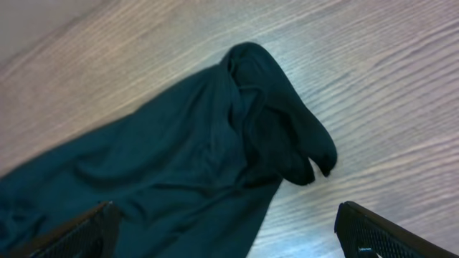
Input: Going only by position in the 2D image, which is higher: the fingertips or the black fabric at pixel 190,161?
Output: In the 2D image, the black fabric at pixel 190,161 appears higher than the fingertips.
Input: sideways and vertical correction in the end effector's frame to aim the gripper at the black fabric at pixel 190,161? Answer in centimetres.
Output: Move the gripper 5.2 centimetres to the left and 10.3 centimetres down.
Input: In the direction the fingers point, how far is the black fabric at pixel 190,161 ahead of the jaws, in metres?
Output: It's 0.199 metres.
